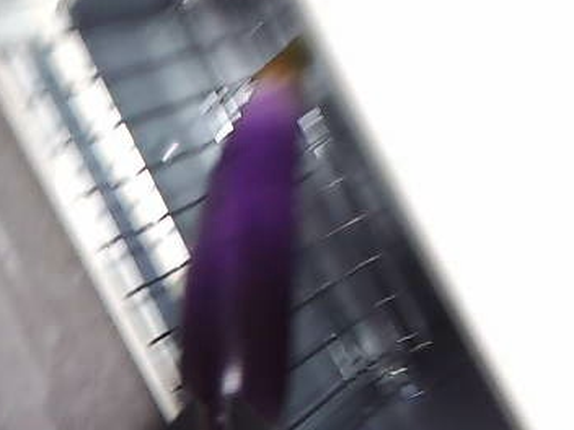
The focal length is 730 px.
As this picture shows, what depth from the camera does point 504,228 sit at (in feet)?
0.89

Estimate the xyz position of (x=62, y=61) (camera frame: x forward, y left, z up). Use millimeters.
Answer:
(362, 112, 77)

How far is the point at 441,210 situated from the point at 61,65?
0.692 ft

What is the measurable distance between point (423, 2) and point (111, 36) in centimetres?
15.8

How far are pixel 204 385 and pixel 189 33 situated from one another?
198 millimetres

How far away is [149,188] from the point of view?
0.36 metres

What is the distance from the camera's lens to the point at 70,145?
1.229 feet

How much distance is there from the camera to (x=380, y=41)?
0.852ft

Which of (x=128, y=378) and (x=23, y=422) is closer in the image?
(x=23, y=422)

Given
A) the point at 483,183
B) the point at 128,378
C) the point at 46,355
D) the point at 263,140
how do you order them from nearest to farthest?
the point at 483,183 < the point at 263,140 < the point at 46,355 < the point at 128,378

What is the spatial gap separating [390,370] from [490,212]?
14.2 cm

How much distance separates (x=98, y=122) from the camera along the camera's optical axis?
1.192 feet

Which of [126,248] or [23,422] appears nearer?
[23,422]

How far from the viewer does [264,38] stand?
1.346 ft

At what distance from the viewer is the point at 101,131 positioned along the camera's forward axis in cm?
36.4

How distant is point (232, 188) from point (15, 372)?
14.2 cm

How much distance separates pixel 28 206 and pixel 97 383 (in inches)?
3.94

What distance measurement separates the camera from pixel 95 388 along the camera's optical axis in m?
0.37

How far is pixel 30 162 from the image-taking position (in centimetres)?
38.5

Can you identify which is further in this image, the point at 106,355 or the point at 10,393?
the point at 106,355

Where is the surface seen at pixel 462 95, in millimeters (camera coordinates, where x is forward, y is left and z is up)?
(280, -63, 44)

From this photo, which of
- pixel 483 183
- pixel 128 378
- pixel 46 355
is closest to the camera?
pixel 483 183

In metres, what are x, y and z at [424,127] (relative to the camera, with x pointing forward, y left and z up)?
(0.260, -0.047, 0.030)
